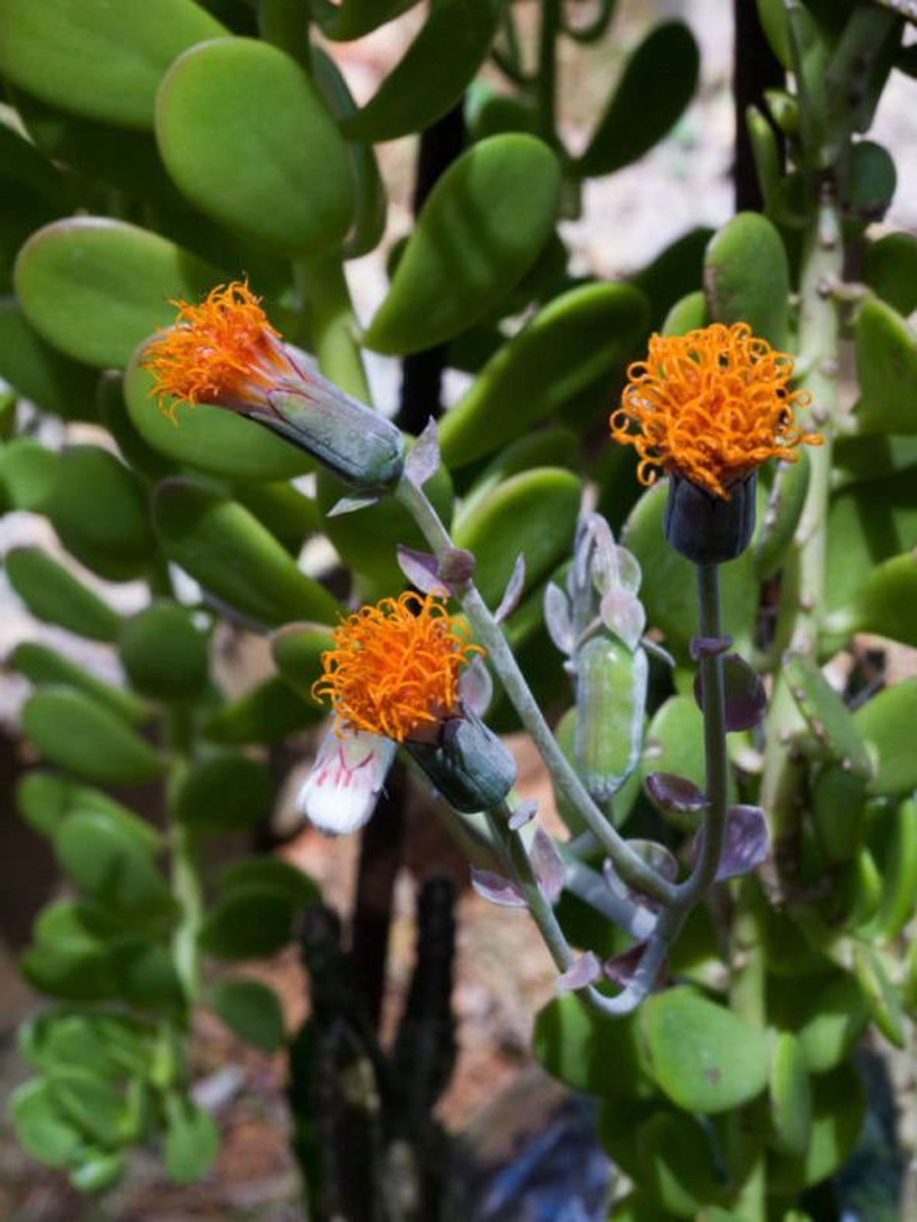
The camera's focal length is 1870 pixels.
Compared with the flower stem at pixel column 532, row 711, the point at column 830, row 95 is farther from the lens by 57 millimetres.
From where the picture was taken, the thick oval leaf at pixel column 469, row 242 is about 241 millimetres away.
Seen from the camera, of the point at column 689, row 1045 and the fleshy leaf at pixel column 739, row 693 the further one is the point at column 689, row 1045.
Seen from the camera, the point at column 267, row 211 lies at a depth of 231 millimetres.
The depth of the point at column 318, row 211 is 233 millimetres.
